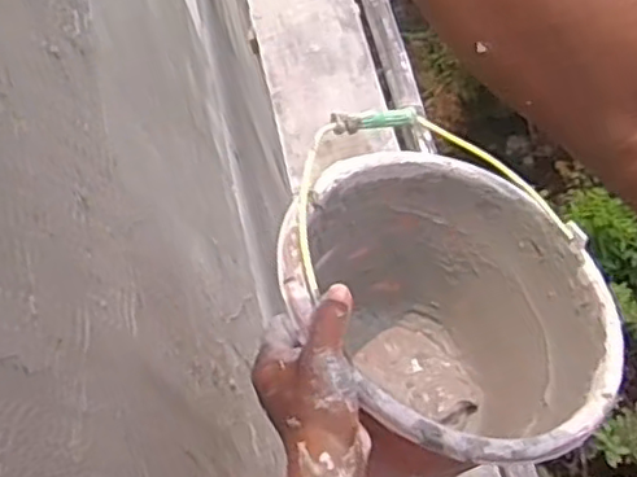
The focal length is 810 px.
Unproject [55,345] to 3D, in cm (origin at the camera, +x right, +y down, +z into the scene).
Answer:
(-13.9, 5.7, 45.3)

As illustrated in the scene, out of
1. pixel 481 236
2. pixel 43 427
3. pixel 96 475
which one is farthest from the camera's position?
pixel 481 236

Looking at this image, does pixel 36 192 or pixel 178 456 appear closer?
pixel 36 192

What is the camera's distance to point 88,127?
0.650 meters

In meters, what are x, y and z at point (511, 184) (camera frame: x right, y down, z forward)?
(0.165, -0.046, 0.676)

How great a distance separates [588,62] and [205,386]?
56.8cm

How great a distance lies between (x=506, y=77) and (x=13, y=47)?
328 mm

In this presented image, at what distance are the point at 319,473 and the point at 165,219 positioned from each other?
42.7cm

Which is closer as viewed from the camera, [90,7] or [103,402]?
[103,402]

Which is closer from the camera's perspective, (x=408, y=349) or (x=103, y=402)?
(x=103, y=402)

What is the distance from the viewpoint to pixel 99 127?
2.233 ft

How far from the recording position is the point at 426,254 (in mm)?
744

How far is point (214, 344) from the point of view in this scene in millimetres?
895

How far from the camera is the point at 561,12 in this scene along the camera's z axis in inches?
11.41

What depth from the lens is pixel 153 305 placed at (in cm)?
69.6

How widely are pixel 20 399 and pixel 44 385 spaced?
0.032 meters

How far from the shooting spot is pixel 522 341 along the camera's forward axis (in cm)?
71.0

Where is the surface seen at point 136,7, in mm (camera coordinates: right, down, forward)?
(-216, -279, 998)

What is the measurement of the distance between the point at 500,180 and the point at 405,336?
7.37 inches

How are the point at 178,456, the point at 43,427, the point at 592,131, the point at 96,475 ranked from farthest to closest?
the point at 178,456, the point at 96,475, the point at 43,427, the point at 592,131

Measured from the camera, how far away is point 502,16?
300 mm

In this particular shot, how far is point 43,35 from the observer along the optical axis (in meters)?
0.586

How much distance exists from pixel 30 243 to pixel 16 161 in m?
0.047
